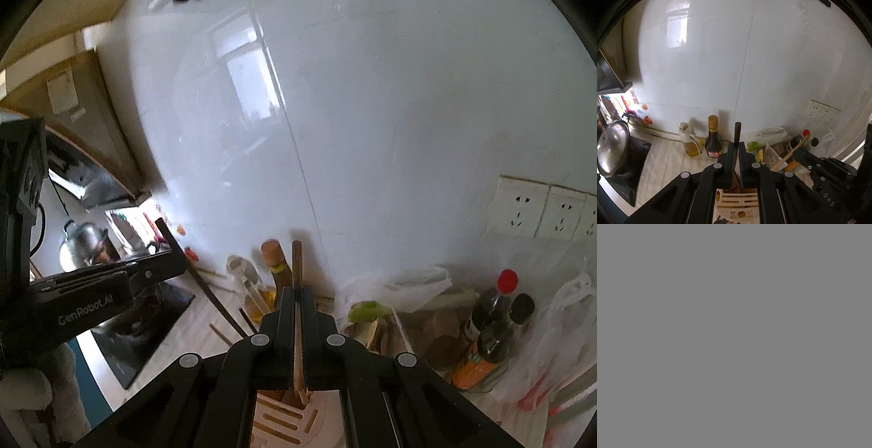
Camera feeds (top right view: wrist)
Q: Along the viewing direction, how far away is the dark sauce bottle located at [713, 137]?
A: Somewhere near 37.3cm.
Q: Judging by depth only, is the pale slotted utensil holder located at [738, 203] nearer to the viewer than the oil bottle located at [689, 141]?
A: Yes
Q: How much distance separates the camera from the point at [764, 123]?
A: It's 40.3cm away.
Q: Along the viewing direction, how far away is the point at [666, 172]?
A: I'd estimate 36.1cm.
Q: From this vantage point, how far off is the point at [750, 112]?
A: About 36.3cm from the camera.
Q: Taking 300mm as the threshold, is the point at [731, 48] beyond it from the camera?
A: No
